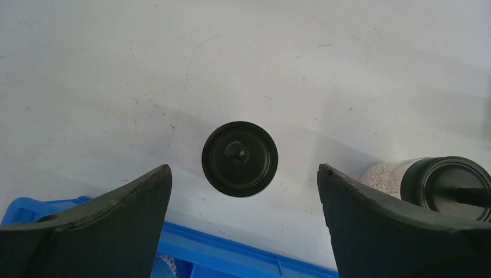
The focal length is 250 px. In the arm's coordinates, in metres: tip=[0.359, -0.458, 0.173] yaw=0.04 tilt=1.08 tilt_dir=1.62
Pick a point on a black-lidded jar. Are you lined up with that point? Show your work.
Black-lidded jar: pixel (239, 158)
Spot straight below the gripper: (246, 174)
Offset right in the image ≈ -0.004 m
Offset up in the image ≈ 0.008 m
Image right, in the arm's axes = (cos(yaw), sin(yaw)) = (cos(0.04), sin(0.04)) = (0.999, 0.040)
Image up, in the arm's axes = (-sin(yaw), cos(yaw)) = (-0.040, 0.999)
Move = offset right × image right + offset up × image up = -0.004 × (0.999, 0.040) + 0.008 × (-0.040, 0.999) = (-0.004, 0.008) m
Goal = tip + move = (0.359, -0.458) + (-0.004, 0.008) = (0.355, -0.450) m
Length of the move = √((-0.004)² + 0.008²) = 0.009 m
Lined up (within 0.02 m)? 0.009 < 0.02, so yes
